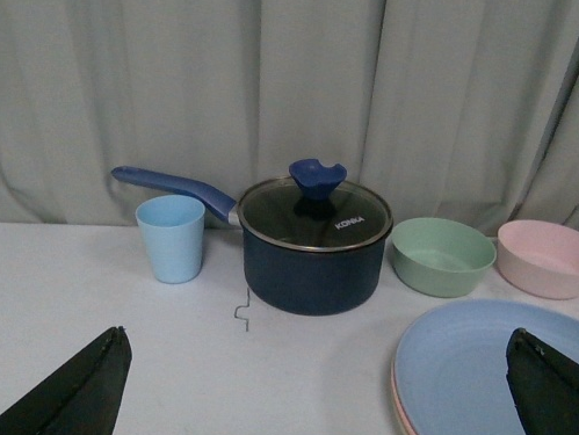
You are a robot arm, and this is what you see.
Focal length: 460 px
For this image, is the camera closer to the point at [16, 180] or not, when compared with the point at [82, 26]? (Y/N)
=> N
Could you estimate how far the point at [17, 328] is from the camera? A rough figure will do. Answer in a sentence.
=> The distance from the camera to the point at [17, 328] comes out to 46 centimetres.
Depth of the point at [99, 364] from the viewer? A rough figure will do. Answer in a sentence.
=> Measured from the camera, the point at [99, 364] is 8 centimetres away.
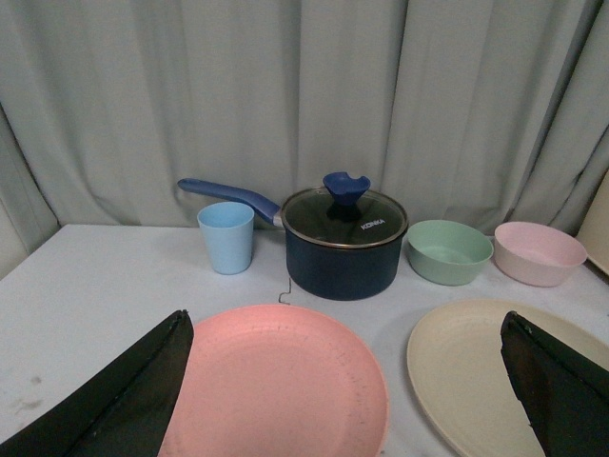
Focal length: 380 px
For this image, is the camera closer to the point at [485, 139] or not, when compared with the point at [147, 431]? (Y/N)
=> N
Could you estimate how far the point at [114, 51] is from the camera? A rough figure will do. Answer in a sentence.
=> The distance from the camera to the point at [114, 51] comes out to 47 centimetres.
Depth of the point at [551, 228] from the viewer? A rough figure will do. Answer in a sentence.
=> Measured from the camera, the point at [551, 228] is 59 centimetres away.
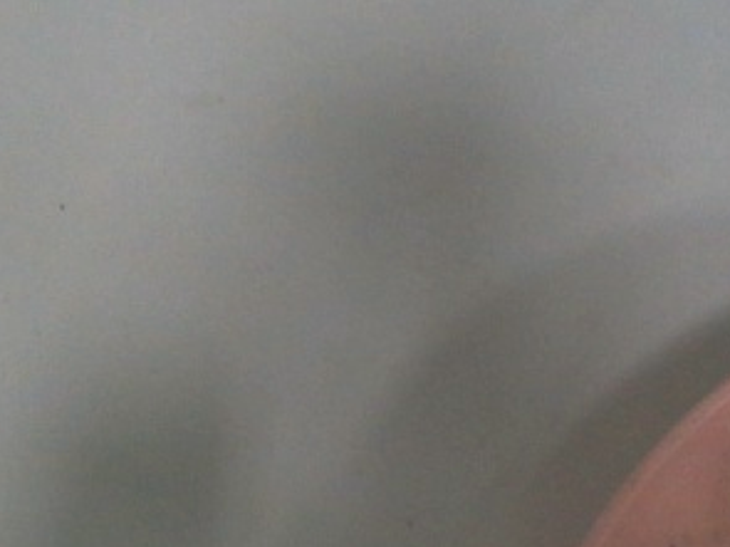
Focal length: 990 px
For this image, is the camera closer to the point at [369, 377] or not, when compared with the point at [325, 65]? (Y/N)
=> Y
Could you estimate how far the point at [332, 493] is from the camera? A rough figure will do. Answer in a sentence.
=> The distance from the camera to the point at [332, 493] comes out to 18 centimetres.
Depth of the point at [154, 407] from the viewer? A rough figure will do. Answer in a sentence.
=> Measured from the camera, the point at [154, 407] is 19 centimetres away.
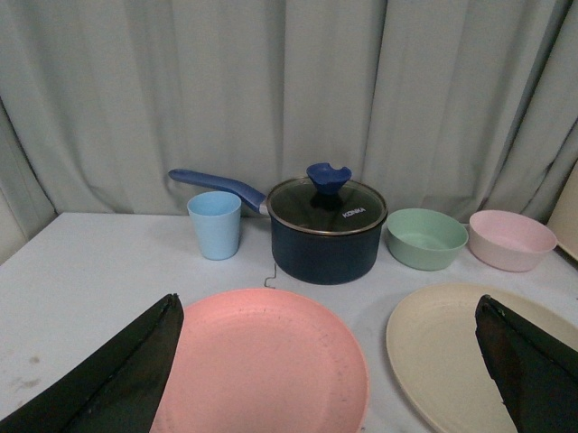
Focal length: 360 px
For this image, is the camera closer to the point at [301, 63] or not, when compared with the point at [174, 386]? (Y/N)
=> N
Could you estimate how far the point at [101, 57] is from the camera? A rough figure will do. Answer in a sentence.
=> The distance from the camera to the point at [101, 57] comes out to 48 centimetres.
Depth of the point at [208, 373] from the viewer? A rough figure will do. Answer in a sentence.
=> Measured from the camera, the point at [208, 373] is 37 centimetres away.
